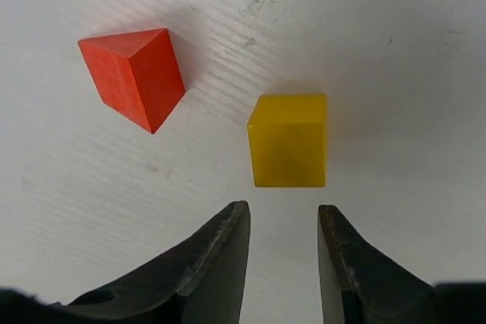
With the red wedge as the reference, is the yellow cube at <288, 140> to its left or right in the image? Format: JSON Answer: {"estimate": "right"}
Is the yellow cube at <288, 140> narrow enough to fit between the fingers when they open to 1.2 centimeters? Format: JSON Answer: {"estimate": false}
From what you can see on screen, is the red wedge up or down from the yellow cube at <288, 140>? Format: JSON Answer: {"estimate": "up"}
